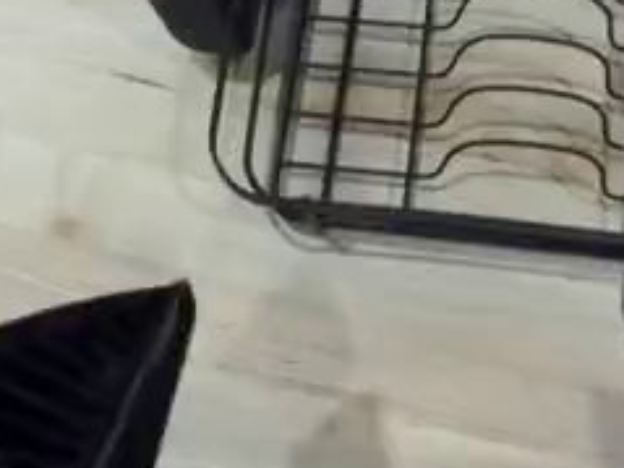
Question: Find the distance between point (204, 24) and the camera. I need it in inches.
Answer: 17.1in from the camera.

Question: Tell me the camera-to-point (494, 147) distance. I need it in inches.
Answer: About 19.1in.

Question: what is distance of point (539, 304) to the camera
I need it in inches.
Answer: Looks like 18.3in.

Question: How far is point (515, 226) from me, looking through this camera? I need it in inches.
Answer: Depth: 16.5in.

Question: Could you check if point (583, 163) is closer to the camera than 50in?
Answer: Yep

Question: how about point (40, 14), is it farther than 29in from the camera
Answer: Nope

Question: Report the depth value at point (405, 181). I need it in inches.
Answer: Close to 18.9in.

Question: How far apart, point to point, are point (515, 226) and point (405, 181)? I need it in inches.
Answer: About 3.1in.

